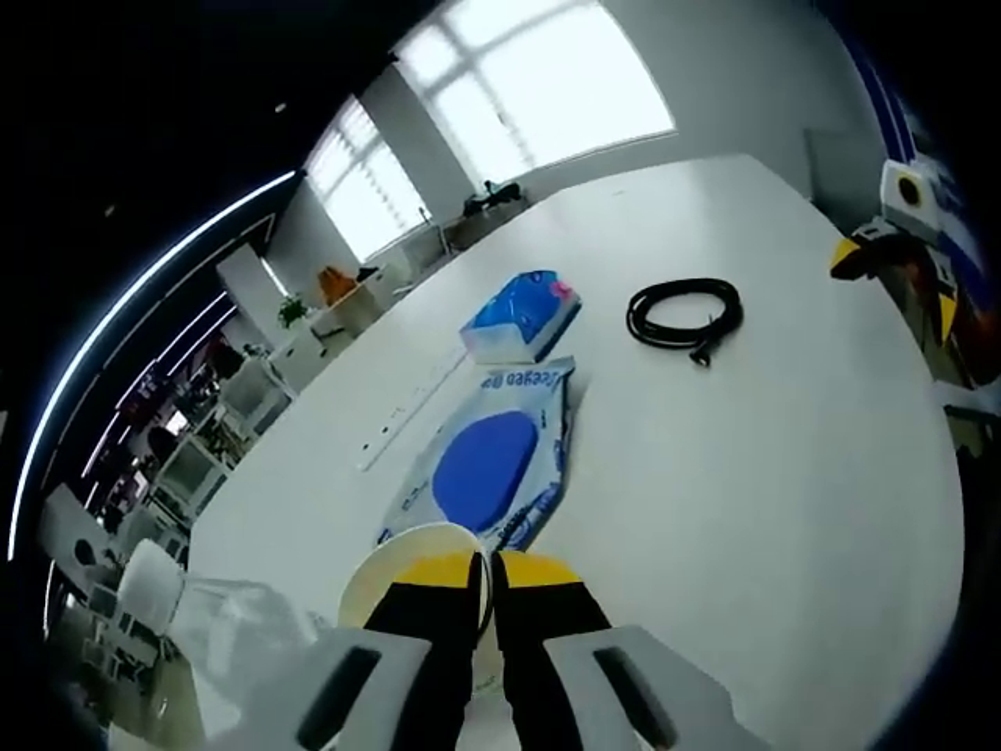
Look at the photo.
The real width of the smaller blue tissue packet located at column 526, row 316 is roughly 90 millimetres.
